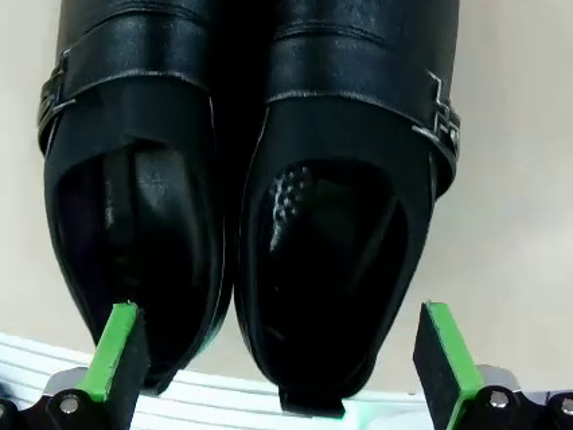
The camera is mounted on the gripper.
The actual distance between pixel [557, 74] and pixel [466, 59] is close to 5.4 cm.
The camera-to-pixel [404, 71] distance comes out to 14.2 cm.
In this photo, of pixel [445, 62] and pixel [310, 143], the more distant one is pixel [445, 62].
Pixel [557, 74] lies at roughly 21.8 cm from the camera.
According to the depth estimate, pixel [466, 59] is 21.7 cm from the camera.
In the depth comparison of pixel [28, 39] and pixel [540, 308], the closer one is pixel [28, 39].
